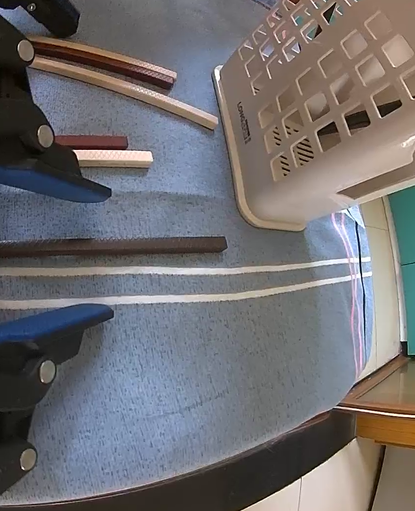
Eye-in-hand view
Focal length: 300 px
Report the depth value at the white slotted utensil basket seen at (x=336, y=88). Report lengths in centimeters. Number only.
11.8
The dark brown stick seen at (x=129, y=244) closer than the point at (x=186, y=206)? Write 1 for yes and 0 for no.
1
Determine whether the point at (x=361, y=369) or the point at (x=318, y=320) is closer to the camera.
point at (x=318, y=320)
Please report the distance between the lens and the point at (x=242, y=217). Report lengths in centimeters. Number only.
17.4
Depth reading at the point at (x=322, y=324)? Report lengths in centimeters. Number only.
18.5
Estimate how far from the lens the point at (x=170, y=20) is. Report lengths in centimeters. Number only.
18.8
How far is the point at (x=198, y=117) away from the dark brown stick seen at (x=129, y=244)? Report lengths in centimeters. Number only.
9.5
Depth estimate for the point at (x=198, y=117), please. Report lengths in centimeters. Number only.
17.3
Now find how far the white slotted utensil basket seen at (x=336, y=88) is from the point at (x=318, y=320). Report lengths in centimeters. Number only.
13.7
